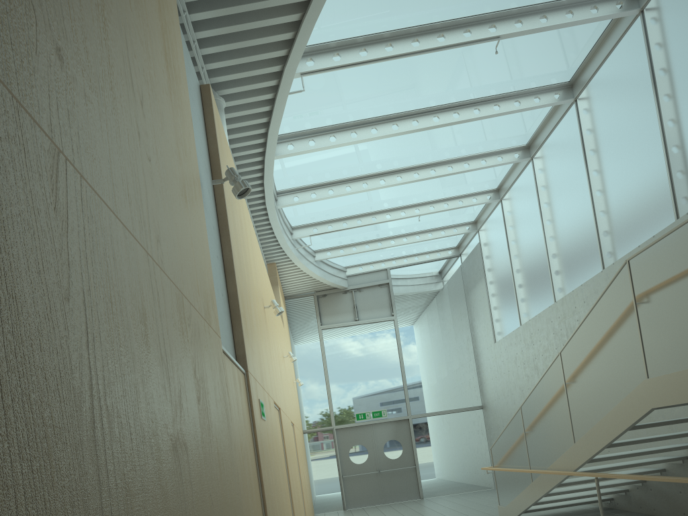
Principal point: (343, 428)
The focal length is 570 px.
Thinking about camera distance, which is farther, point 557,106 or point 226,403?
point 557,106

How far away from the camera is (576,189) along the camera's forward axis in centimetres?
856

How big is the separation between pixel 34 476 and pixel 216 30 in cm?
559

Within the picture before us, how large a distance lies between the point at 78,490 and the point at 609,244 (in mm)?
8428

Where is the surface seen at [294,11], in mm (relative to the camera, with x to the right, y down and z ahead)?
(-439, -3711, 5078)

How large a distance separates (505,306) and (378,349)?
369 cm

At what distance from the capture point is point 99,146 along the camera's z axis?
1.37 meters

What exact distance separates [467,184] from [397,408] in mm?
5697

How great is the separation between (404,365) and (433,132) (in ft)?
22.0

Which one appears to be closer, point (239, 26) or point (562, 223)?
point (239, 26)

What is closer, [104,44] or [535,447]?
[104,44]

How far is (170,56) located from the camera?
8.43 feet

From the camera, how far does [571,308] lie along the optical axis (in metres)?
9.17

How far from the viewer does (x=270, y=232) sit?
33.6 feet

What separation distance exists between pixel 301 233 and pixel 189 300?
9.84 metres

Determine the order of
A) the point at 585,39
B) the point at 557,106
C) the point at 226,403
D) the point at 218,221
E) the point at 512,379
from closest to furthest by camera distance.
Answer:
the point at 226,403, the point at 218,221, the point at 585,39, the point at 557,106, the point at 512,379

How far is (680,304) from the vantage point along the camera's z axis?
4.15 meters

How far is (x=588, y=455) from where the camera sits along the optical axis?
5872 mm

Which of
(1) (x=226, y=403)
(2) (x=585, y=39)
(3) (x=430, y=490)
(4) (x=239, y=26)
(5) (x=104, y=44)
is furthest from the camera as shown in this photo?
(3) (x=430, y=490)

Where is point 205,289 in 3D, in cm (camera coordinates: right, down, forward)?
(-64, -65, 264)

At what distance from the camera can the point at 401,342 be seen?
48.7 feet

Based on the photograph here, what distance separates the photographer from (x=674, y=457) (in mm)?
6858

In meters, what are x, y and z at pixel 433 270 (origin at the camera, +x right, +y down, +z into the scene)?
(2.34, -4.16, 14.99)
